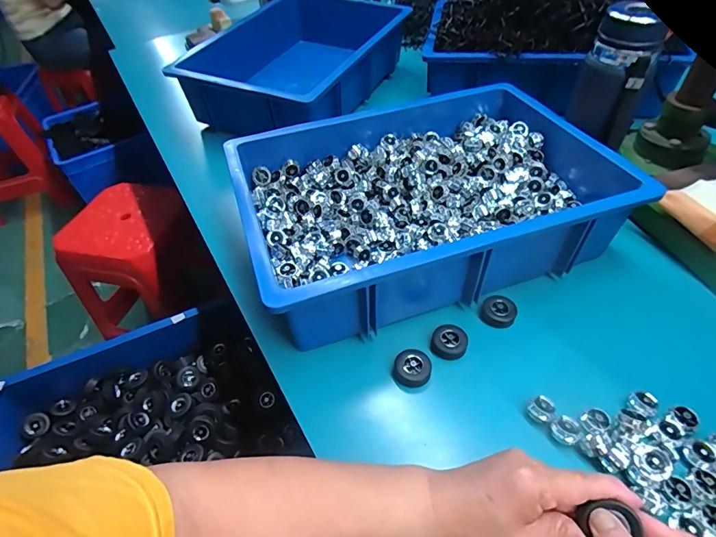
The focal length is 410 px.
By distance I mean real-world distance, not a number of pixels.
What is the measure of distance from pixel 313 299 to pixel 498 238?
0.19 metres

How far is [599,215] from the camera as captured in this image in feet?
1.44

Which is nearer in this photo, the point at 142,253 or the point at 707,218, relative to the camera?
the point at 707,218

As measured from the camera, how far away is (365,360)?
0.46 m

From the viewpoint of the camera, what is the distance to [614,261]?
0.54m

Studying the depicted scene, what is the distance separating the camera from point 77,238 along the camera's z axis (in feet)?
3.69

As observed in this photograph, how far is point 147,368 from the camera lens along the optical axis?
27.49 inches

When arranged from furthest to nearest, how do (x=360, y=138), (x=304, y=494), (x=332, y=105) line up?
(x=332, y=105), (x=360, y=138), (x=304, y=494)

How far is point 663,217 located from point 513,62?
405 mm

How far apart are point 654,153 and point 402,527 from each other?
2.125 ft

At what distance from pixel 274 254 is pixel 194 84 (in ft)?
1.76

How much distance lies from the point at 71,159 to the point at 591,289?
2.22 metres

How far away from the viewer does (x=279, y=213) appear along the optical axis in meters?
0.56

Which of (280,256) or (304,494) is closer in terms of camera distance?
(304,494)

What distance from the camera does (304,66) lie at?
120.4 centimetres

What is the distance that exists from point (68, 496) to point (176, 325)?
1.576ft

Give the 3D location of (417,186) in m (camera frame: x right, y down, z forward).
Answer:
(0.085, -0.118, 0.592)

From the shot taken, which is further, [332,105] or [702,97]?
[332,105]

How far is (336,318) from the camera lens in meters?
0.42

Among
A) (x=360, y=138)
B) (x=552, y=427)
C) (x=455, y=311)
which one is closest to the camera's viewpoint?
(x=552, y=427)

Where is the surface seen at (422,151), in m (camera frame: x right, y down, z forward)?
(0.095, -0.174, 0.606)

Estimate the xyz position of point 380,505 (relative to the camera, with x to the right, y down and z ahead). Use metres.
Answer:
(0.017, 0.174, 0.302)

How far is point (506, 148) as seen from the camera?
2.014 feet
